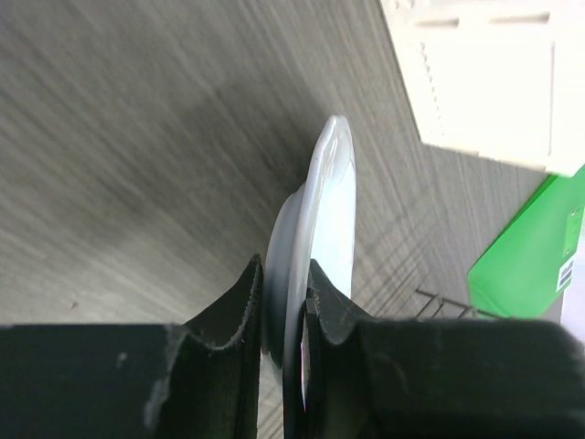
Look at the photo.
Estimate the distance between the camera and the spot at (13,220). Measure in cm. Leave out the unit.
11.9
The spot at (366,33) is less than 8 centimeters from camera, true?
No.
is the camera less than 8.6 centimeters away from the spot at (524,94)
No.
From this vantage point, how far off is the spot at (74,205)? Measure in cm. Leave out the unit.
12.8
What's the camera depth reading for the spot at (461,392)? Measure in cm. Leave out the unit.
3.1
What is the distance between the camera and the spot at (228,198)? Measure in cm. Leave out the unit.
16.6
